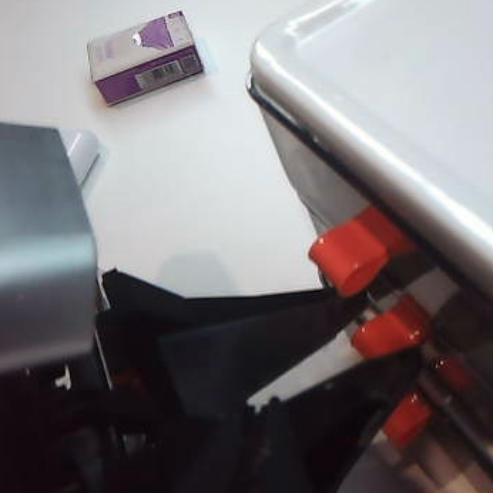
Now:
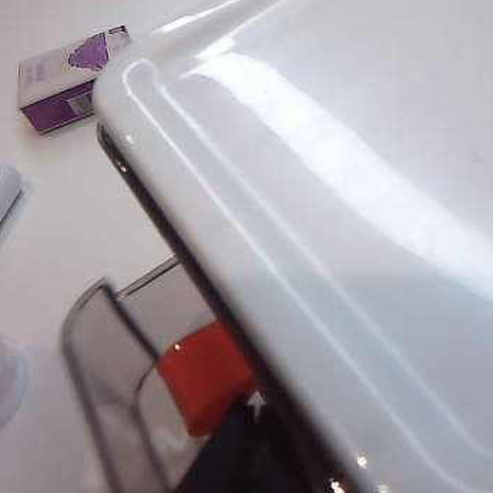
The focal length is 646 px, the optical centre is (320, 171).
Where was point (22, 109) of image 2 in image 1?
[95, 82]
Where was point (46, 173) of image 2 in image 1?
[118, 139]
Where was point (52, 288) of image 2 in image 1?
[138, 233]
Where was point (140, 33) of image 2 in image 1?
[190, 19]
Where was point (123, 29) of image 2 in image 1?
[180, 14]
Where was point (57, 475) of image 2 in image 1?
hidden
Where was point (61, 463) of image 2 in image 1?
hidden
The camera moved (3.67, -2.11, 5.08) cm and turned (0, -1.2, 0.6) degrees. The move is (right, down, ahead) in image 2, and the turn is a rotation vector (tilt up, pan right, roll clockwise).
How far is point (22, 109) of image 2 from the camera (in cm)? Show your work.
Same point in image 1: (95, 82)
Lens distortion: small
With the camera's turn undone = (95, 82) rotated by (0, 1.2, -0.6) degrees = (109, 85)
Shift in x = 109 - 22 = 87 px
Pixels from centre = 109 - 320 = -211 px
Depth = (focal length * move right - pixels from centre * move ahead) / shift = (646 * 3.67 - (-211) * 5.08) / 87 = (2370.82 - (-1071.88)) / 87 = 3442.7 / 87 = 39.6 cm
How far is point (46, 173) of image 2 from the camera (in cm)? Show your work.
Same point in image 1: (118, 139)
Lens distortion: small
With the camera's turn undone = (118, 139) rotated by (0, 1.2, -0.6) degrees = (132, 141)
Shift in x = 132 - 46 = 86 px
Pixels from centre = 132 - 320 = -188 px
Depth = (focal length * move right - pixels from centre * move ahead) / shift = (646 * 3.67 - (-188) * 5.08) / 86 = (2370.82 - (-955.04)) / 86 = 3325.86 / 86 = 38.7 cm
